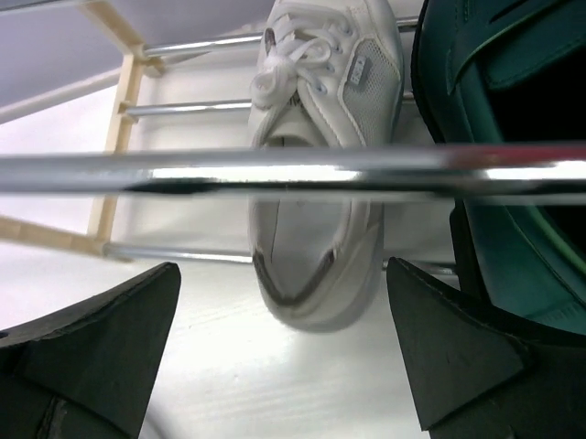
To slide the white sneaker near <326, 87> toward the dark green boot near <497, 66>, which way should I push it, left or right, from the camera's view? right
After mirroring the image top-to-bottom, on which side of the gripper, right or left, would the dark green boot near <497, 66> sit? right
